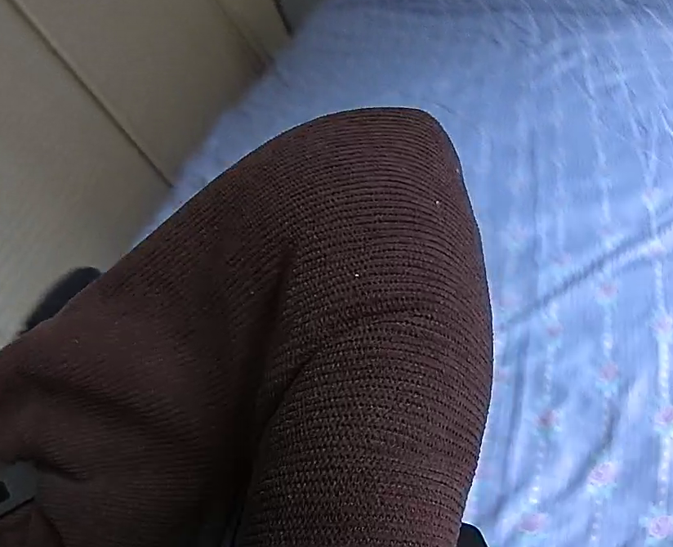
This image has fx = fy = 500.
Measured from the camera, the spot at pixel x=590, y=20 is 0.799 m away.
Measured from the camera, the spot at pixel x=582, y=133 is 0.578 m away.
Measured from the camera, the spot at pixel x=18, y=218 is 1.352 m away.
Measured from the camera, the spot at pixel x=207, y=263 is 0.144 m away.
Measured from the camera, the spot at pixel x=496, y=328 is 0.454 m away.
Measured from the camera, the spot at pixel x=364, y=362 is 0.098 m away.
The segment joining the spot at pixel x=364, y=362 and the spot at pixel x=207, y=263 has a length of 0.066 m.
